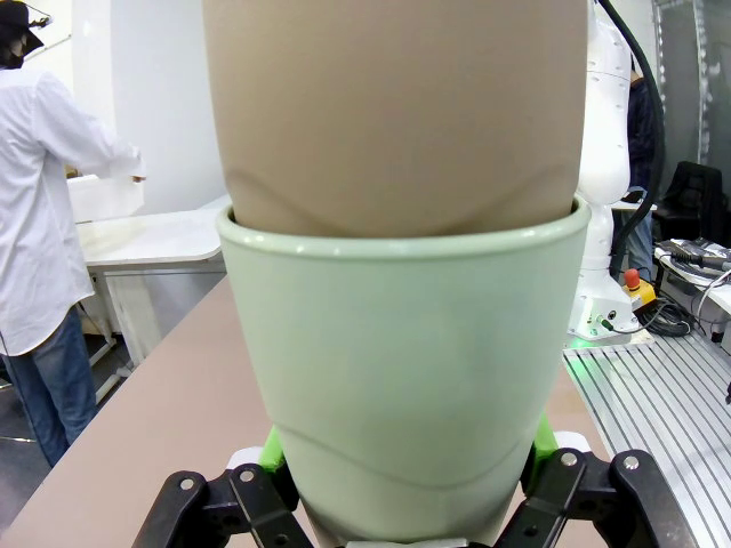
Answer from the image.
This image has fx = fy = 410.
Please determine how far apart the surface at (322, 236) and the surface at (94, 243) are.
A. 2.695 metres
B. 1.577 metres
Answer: B
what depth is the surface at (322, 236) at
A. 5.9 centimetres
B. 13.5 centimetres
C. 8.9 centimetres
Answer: A
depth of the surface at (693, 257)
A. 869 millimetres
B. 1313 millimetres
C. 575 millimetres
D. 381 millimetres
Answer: A
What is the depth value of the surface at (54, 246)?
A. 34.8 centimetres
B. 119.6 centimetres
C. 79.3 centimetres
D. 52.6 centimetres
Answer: C
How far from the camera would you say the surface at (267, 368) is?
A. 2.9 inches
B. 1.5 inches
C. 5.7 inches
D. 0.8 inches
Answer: A
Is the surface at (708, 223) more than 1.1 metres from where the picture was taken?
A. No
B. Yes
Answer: B
